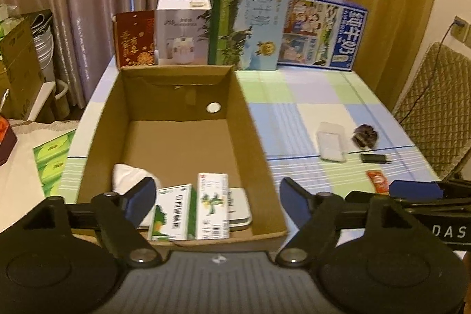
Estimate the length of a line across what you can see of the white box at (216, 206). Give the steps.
Actual size ≈ 4.1 cm
Edges: (196, 206), (228, 206)
Size in the image = 228 - 196 = 32 px
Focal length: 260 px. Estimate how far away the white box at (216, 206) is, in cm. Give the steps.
Distance from the camera = focal length × actual size / size in the image = 260 × 4.1 / 32 = 33.3 cm
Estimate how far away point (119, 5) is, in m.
1.397
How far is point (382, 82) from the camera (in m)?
0.982
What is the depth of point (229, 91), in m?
0.491
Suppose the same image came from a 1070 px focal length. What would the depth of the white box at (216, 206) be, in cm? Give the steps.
Distance from the camera = focal length × actual size / size in the image = 1070 × 4.1 / 32 = 137.1 cm
